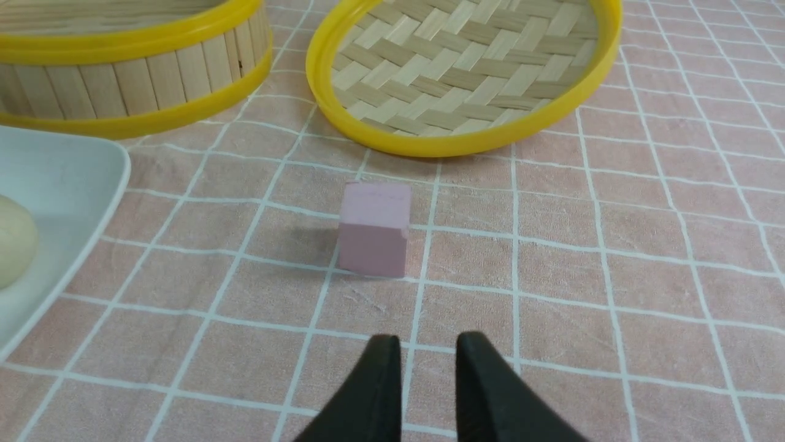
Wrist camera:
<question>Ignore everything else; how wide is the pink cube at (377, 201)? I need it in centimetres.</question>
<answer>3.3 cm</answer>
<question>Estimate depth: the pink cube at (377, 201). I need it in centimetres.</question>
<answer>27.4 cm</answer>
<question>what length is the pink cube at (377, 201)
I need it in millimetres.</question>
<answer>47 mm</answer>
